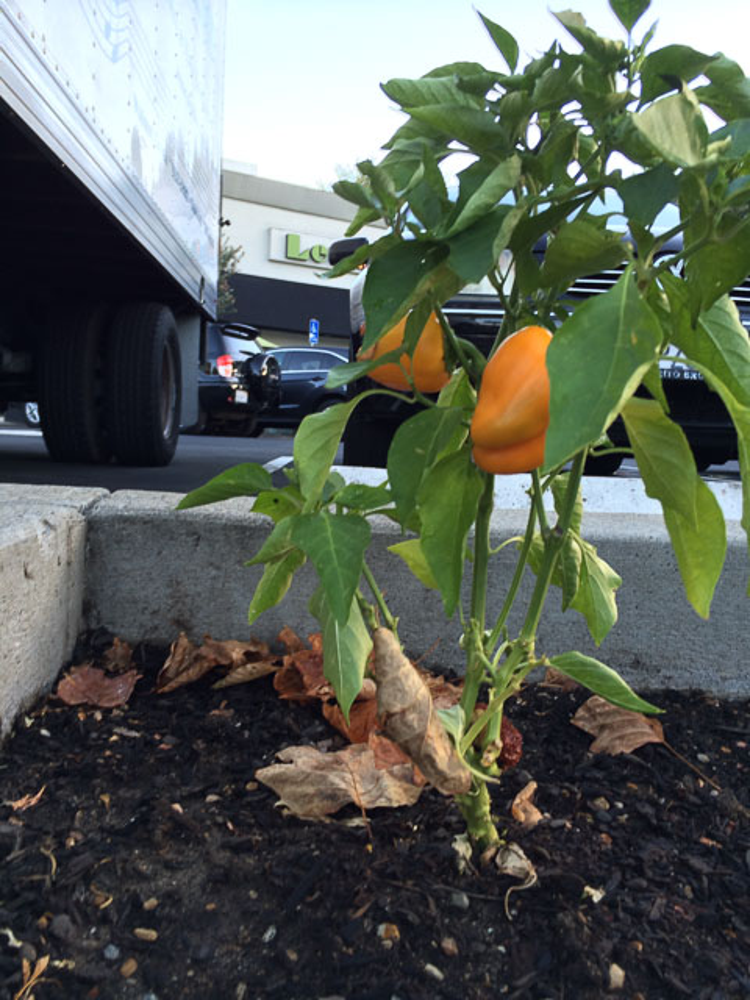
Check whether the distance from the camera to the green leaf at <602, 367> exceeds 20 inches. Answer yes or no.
yes
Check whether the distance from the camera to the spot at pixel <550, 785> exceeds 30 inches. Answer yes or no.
yes
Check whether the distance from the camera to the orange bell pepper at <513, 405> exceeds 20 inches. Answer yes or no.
yes
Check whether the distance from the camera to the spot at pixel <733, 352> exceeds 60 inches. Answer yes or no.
no
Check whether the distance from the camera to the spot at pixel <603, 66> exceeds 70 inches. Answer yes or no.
no
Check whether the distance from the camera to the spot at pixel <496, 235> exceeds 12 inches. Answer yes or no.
yes
